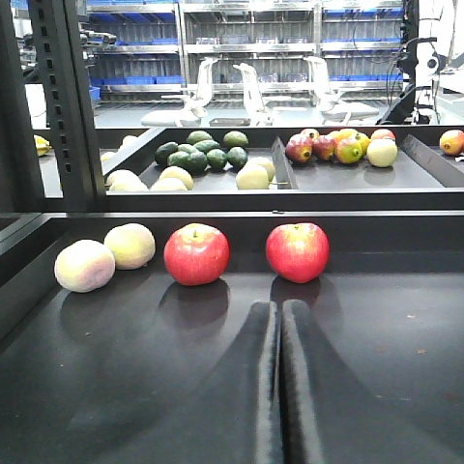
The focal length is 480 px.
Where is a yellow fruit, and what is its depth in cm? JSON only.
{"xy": [85, 263], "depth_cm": 68.5}
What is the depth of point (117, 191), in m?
0.94
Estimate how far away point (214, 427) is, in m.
0.07
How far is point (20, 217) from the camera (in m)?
0.85
